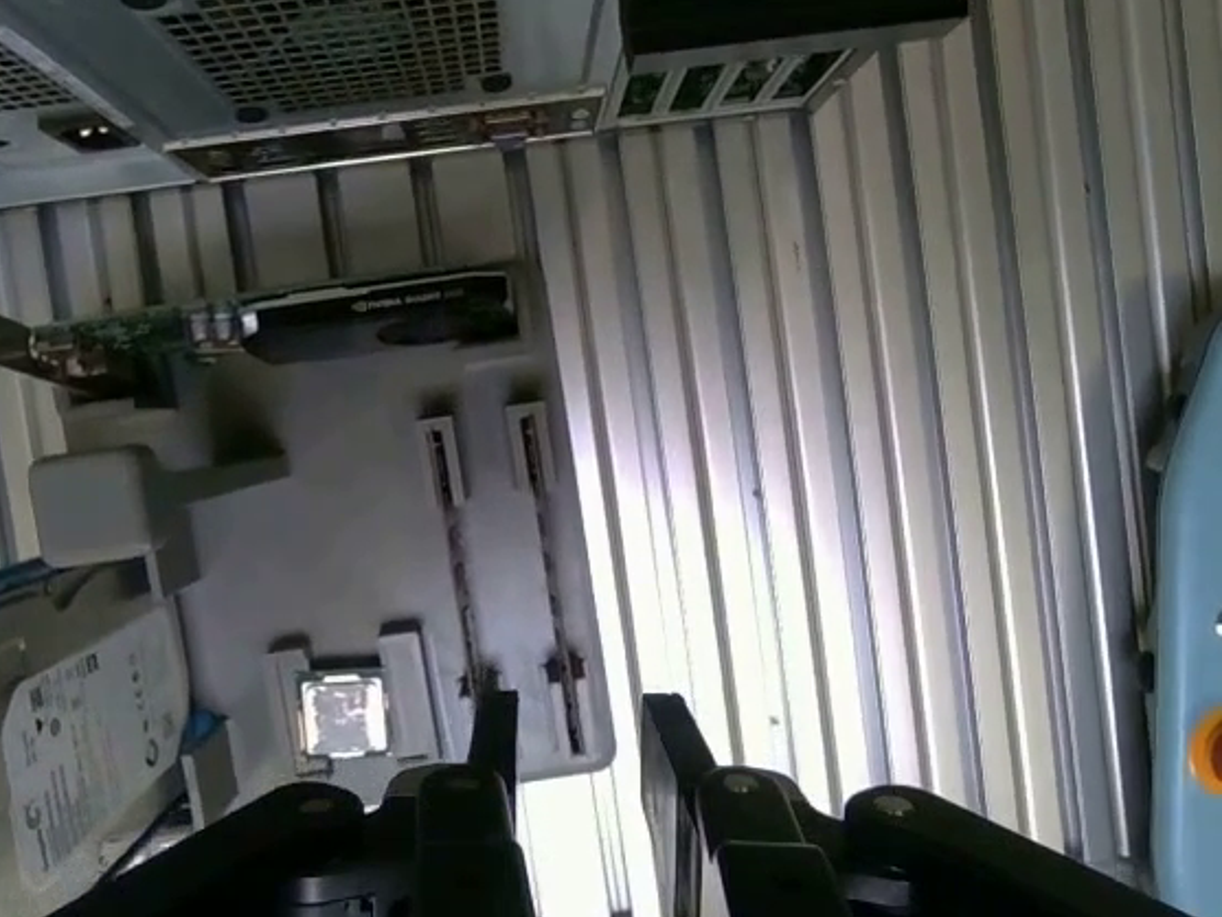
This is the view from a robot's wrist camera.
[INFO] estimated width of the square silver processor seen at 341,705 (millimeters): 35
